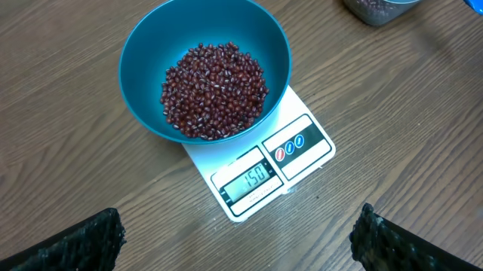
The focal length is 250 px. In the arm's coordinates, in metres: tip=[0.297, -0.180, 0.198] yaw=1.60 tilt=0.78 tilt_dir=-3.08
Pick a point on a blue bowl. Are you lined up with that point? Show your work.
Blue bowl: pixel (186, 22)
Going straight down, the gripper lands at: (246, 219)
Error right in the image ~ -0.070 m
Error up in the image ~ 0.217 m
Image right, in the arm's axes = (cos(yaw), sin(yaw)) = (cos(1.60), sin(1.60)) = (-0.029, 1.000)
Image up, in the arm's axes = (-sin(yaw), cos(yaw)) = (-1.000, -0.029)
Move = error right * image right + error up * image up = -0.070 * (-0.029, 1.000) + 0.217 * (-1.000, -0.029) = (-0.215, -0.076) m
Goal = tip + move = (0.297, -0.180) + (-0.215, -0.076) = (0.082, -0.256) m
Distance to move = sqrt((-0.215)**2 + (-0.076)**2) = 0.228 m
Lined up (within 0.02 m)? 0.228 >= 0.02, so no
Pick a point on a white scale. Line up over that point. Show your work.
White scale: pixel (252, 165)
Going straight down, the gripper lands at: (246, 219)
Error right in the image ~ 0.007 m
Error up in the image ~ 0.061 m
Image right, in the arm's axes = (cos(yaw), sin(yaw)) = (cos(1.60), sin(1.60)) = (-0.029, 1.000)
Image up, in the arm's axes = (-sin(yaw), cos(yaw)) = (-1.000, -0.029)
Move = error right * image right + error up * image up = 0.007 * (-0.029, 1.000) + 0.061 * (-1.000, -0.029) = (-0.061, 0.005) m
Goal = tip + move = (0.297, -0.180) + (-0.061, 0.005) = (0.236, -0.175) m
Distance to move = sqrt((-0.061)**2 + 0.005**2) = 0.061 m
Lined up to begin with (within 0.02 m)? 0.061 >= 0.02, so no
